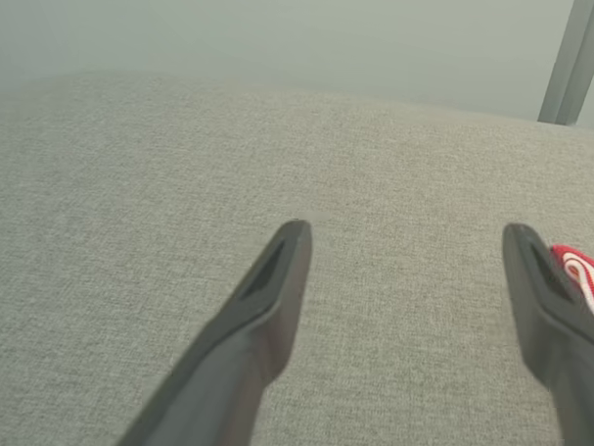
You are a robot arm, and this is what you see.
[INFO] the surface at (143, 144) compared to the surface at (458, 313), nearer: The surface at (458, 313).
[INFO] the surface at (478, 211) depth: 296 mm.
[INFO] which nearer the surface at (62, 275) vs the surface at (536, 432): The surface at (536, 432).
[INFO] range to the surface at (248, 85): 478 mm.
[INFO] depth reading for the surface at (266, 98): 448 mm.
[INFO] direct distance the surface at (248, 85)–the surface at (143, 144): 149 mm.
[INFO] the surface at (62, 275) distance from the surface at (458, 313): 198 mm.
